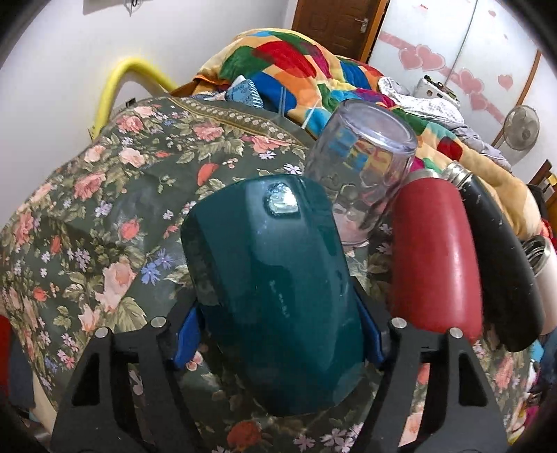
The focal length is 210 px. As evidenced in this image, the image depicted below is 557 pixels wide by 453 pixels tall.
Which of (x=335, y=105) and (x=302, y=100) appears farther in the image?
(x=335, y=105)

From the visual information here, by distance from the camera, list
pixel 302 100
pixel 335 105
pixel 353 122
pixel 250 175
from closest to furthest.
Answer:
pixel 353 122 → pixel 250 175 → pixel 302 100 → pixel 335 105

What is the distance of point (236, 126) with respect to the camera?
0.359 m

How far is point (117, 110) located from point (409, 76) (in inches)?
84.68

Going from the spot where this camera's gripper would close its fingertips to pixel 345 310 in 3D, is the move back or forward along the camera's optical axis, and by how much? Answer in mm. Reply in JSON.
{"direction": "back", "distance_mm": 56}

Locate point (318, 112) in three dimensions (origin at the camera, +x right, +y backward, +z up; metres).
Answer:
(0.079, -0.385, 0.227)

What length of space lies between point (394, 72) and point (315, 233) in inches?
81.38

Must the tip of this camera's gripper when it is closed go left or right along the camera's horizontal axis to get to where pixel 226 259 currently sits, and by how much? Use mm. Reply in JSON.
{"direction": "left", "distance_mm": 18}

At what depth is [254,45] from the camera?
0.434m

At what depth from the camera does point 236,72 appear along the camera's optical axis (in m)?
0.435

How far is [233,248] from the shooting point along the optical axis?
0.238 feet

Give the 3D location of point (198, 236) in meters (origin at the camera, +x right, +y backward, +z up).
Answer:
(-0.031, -0.079, -0.005)

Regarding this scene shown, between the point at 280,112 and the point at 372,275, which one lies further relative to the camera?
the point at 280,112

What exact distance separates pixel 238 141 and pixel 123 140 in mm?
200

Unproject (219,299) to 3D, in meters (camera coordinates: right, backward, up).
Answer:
(-0.022, -0.074, -0.028)

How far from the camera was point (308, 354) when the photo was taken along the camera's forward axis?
0.211 feet

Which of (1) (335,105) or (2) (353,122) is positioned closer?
(2) (353,122)

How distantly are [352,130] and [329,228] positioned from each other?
0.186 feet

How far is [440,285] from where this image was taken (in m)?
0.079

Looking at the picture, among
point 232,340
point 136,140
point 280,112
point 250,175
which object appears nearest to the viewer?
point 232,340

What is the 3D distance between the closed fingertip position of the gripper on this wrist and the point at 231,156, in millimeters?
116

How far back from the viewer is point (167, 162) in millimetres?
184

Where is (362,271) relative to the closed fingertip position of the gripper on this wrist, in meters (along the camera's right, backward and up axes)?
(0.059, -0.010, 0.002)

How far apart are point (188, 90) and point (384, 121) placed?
619 mm

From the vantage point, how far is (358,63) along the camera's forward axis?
66.3 cm

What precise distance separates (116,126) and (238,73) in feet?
1.069

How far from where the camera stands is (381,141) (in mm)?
96
